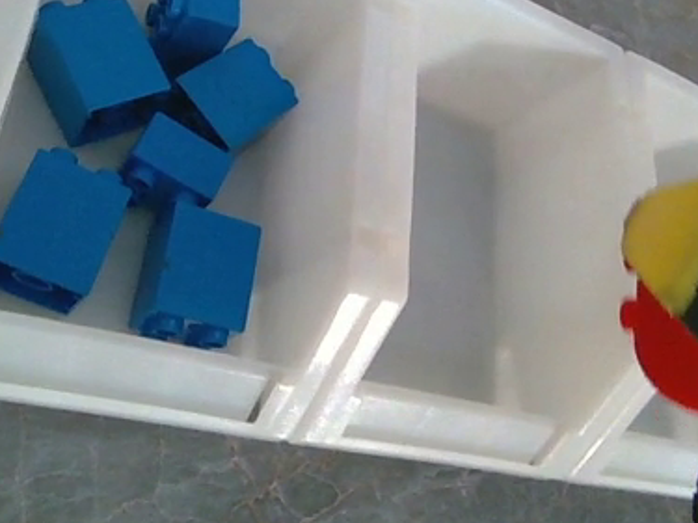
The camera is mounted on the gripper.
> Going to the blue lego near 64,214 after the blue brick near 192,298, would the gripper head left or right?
Left
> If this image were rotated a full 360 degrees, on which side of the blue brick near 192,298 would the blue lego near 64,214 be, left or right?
Left
